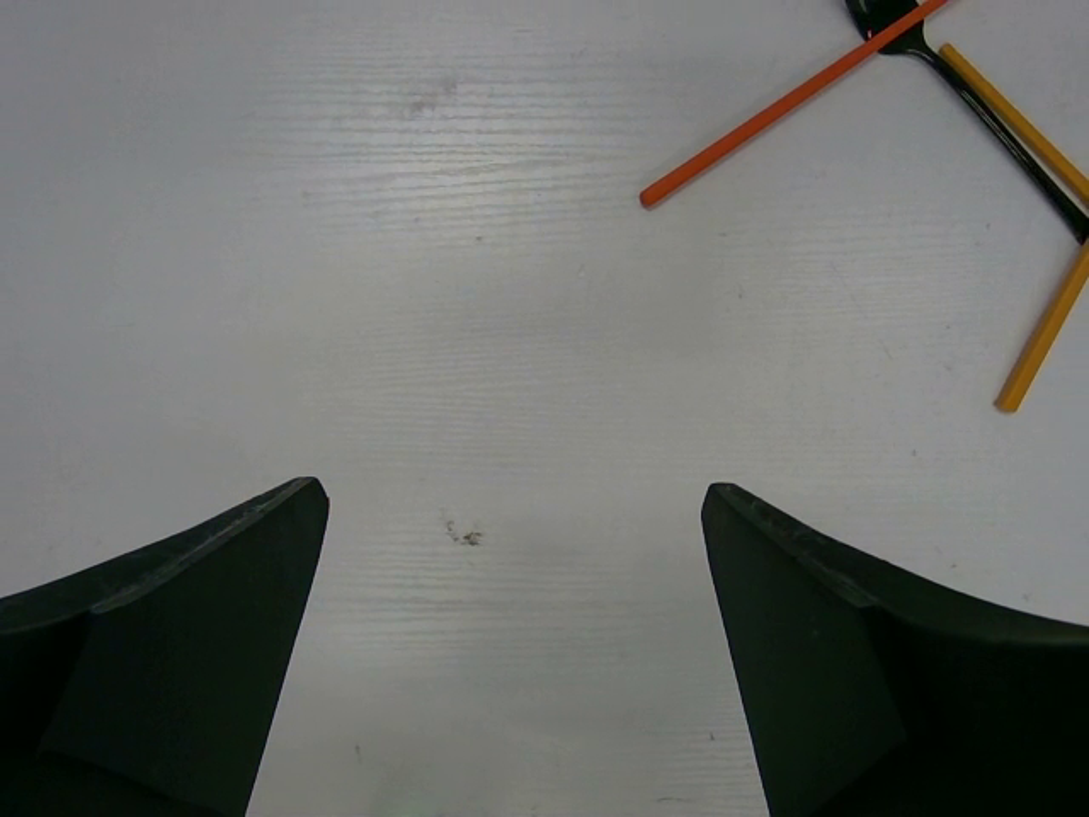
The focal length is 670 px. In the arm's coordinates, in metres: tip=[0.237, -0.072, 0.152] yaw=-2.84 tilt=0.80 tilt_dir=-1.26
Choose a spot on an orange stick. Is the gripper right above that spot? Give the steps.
Orange stick: pixel (705, 160)
Spot straight below the gripper: (526, 432)
Offset right in the picture ≈ 0.073 m
Offset up in the picture ≈ 0.113 m
Picture right, in the arm's axes = (cos(yaw), sin(yaw)) = (cos(-2.84), sin(-2.84)) = (-0.955, -0.297)
Picture up, in the arm's axes = (-sin(yaw), cos(yaw)) = (0.297, -0.955)
Move = offset right * picture right + offset up * picture up = 0.073 * (-0.955, -0.297) + 0.113 * (0.297, -0.955) = (-0.036, -0.130) m
Target = tip + move = (0.237, -0.072) + (-0.036, -0.130) = (0.201, -0.202) m
Distance to move = sqrt((-0.036)^2 + (-0.130)^2) = 0.135 m
Lined up (within 0.02 m)? 0.135 >= 0.02, so no
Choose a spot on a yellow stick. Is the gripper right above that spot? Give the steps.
Yellow stick: pixel (1026, 131)
Spot straight below the gripper: (526, 432)
Offset right in the picture ≈ 0.201 m
Offset up in the picture ≈ 0.124 m
Picture right, in the arm's axes = (cos(yaw), sin(yaw)) = (cos(-2.84), sin(-2.84)) = (-0.955, -0.297)
Picture up, in the arm's axes = (-sin(yaw), cos(yaw)) = (0.297, -0.955)
Move = offset right * picture right + offset up * picture up = 0.201 * (-0.955, -0.297) + 0.124 * (0.297, -0.955) = (-0.155, -0.178) m
Target = tip + move = (0.237, -0.072) + (-0.155, -0.178) = (0.082, -0.250) m
Distance to move = sqrt((-0.155)^2 + (-0.178)^2) = 0.236 m
Lined up (within 0.02 m)? 0.236 >= 0.02, so no
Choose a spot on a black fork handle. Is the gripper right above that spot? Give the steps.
Black fork handle: pixel (1072, 213)
Spot straight below the gripper: (526, 432)
Offset right in the picture ≈ 0.223 m
Offset up in the picture ≈ 0.093 m
Picture right, in the arm's axes = (cos(yaw), sin(yaw)) = (cos(-2.84), sin(-2.84)) = (-0.955, -0.297)
Picture up, in the arm's axes = (-sin(yaw), cos(yaw)) = (0.297, -0.955)
Move = offset right * picture right + offset up * picture up = 0.223 * (-0.955, -0.297) + 0.093 * (0.297, -0.955) = (-0.185, -0.155) m
Target = tip + move = (0.237, -0.072) + (-0.185, -0.155) = (0.052, -0.227) m
Distance to move = sqrt((-0.185)^2 + (-0.155)^2) = 0.241 m
Lined up (within 0.02 m)? 0.241 >= 0.02, so no
